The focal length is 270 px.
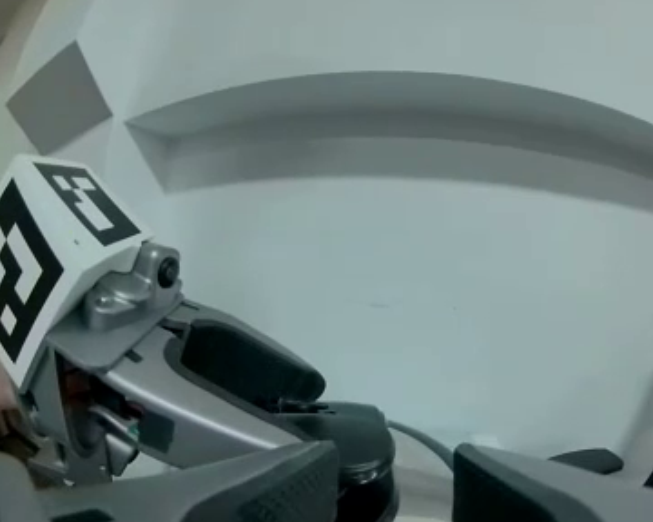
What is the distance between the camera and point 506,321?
1.709 ft

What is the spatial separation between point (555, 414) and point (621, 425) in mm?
274

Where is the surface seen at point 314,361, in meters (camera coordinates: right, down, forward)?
(-0.035, 0.236, 0.633)

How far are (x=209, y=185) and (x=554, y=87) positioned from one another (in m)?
0.775

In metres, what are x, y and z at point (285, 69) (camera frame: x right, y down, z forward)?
(-0.088, -0.347, 0.477)

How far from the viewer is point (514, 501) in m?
0.045

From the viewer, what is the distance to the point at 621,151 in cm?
43.7

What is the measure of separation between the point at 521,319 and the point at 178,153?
0.967 m

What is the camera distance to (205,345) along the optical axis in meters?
0.166

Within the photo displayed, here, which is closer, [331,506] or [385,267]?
[331,506]

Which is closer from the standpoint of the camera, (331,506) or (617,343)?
(331,506)

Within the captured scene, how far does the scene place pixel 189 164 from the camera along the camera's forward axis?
72.0 cm

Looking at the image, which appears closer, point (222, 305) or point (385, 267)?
point (385, 267)

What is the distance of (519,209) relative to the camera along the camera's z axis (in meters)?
0.521

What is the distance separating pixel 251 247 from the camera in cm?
67.5

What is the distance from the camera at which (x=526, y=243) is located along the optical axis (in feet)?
1.689

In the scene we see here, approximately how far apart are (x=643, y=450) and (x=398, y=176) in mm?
1171

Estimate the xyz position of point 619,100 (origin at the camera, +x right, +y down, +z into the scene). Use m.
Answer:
(0.532, -0.359, 0.318)

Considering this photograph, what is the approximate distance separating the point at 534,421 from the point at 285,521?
2.464 feet

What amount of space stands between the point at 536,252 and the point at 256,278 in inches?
25.94

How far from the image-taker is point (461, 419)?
1.768 ft
